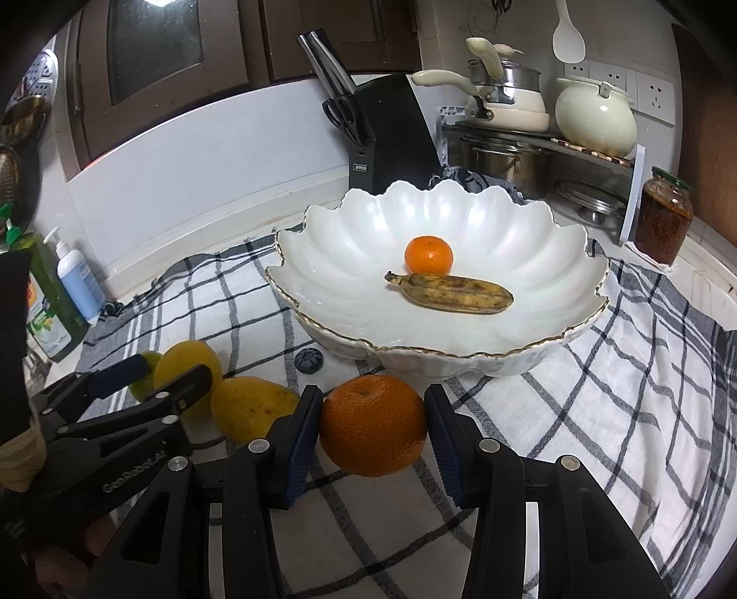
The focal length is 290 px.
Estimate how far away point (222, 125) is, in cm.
33.9
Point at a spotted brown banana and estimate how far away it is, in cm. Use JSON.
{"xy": [456, 292], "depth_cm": 21.6}
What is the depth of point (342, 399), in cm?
10.8
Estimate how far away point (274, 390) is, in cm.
16.5
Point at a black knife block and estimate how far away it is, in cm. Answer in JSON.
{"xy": [392, 134], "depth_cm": 38.1}
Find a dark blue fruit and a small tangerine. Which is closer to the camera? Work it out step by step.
Dark blue fruit: pixel (310, 360), depth: about 20.6 cm
Small tangerine: pixel (429, 255), depth: about 25.0 cm
Comparison: 20.6 < 25.0
Answer: dark blue fruit
